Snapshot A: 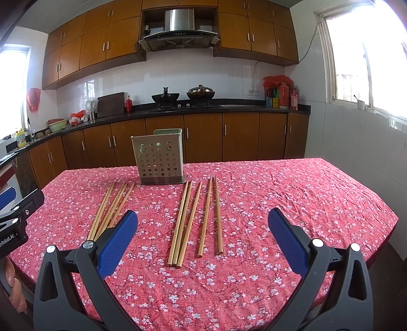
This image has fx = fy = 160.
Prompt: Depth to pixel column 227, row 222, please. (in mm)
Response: 293

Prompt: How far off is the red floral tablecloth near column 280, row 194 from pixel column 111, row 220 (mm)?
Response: 414

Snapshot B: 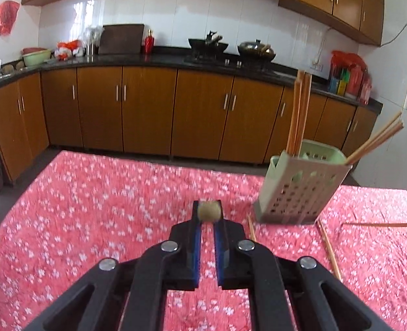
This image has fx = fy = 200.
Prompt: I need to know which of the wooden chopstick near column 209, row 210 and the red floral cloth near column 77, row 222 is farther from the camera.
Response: red floral cloth

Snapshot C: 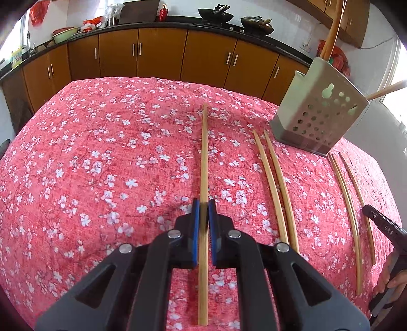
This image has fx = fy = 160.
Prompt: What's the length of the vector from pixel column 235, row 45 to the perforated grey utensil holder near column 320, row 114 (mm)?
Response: 1146

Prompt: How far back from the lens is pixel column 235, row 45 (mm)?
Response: 927

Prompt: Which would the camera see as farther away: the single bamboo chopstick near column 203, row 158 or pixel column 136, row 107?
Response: pixel column 136, row 107

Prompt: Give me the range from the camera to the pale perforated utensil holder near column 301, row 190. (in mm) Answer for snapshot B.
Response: 295

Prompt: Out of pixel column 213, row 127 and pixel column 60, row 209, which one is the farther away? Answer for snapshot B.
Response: pixel column 213, row 127

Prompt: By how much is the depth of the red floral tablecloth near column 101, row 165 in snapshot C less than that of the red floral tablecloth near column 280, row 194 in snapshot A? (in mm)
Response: 236

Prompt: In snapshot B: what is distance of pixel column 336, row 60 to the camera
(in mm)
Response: 1553

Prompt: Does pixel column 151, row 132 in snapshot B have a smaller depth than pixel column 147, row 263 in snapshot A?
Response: Nope.

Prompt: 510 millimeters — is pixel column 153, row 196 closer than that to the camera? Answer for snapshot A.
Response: Yep.

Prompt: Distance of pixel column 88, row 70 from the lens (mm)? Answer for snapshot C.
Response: 946

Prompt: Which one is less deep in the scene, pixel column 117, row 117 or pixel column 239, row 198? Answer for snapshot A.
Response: pixel column 239, row 198

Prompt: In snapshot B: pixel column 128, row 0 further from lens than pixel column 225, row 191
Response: Yep.

